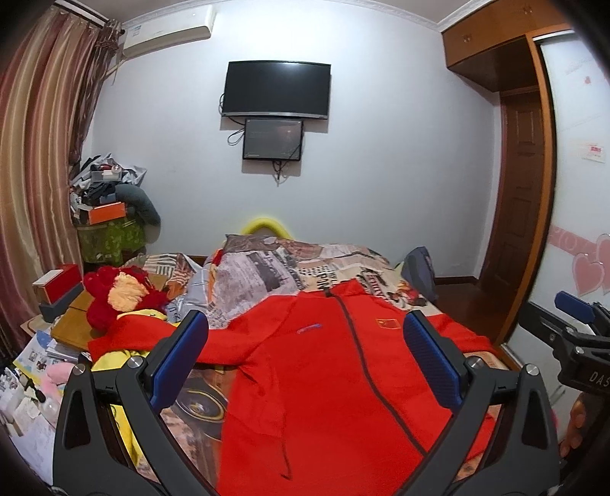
Please compute the straight-line distance between the large red zip jacket at pixel x=327, y=381 and the red plush toy at pixel x=122, y=293. Measure in inches. Answer in a sentence.
The large red zip jacket at pixel x=327, y=381 and the red plush toy at pixel x=122, y=293 are 23.4 inches apart.
Please compute the straight-line distance between the spot at pixel x=294, y=261 and the spot at pixel x=459, y=361. Measure in inches. Answer in a sentence.
The spot at pixel x=294, y=261 and the spot at pixel x=459, y=361 are 33.1 inches apart.
Please compute the straight-line distance between the spot at pixel x=177, y=268 and the spot at pixel x=369, y=94. Measure in inches. Answer in a sentence.
The spot at pixel x=177, y=268 and the spot at pixel x=369, y=94 are 65.9 inches apart.
